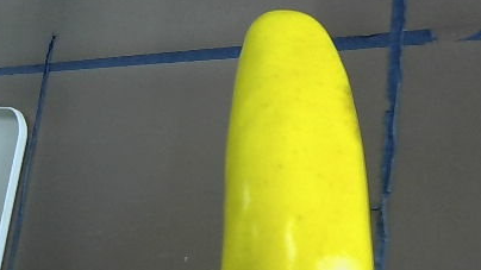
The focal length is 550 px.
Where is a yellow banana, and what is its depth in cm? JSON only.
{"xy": [297, 262], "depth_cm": 12.1}
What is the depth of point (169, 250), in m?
0.449
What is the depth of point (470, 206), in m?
0.317
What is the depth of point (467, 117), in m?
0.329
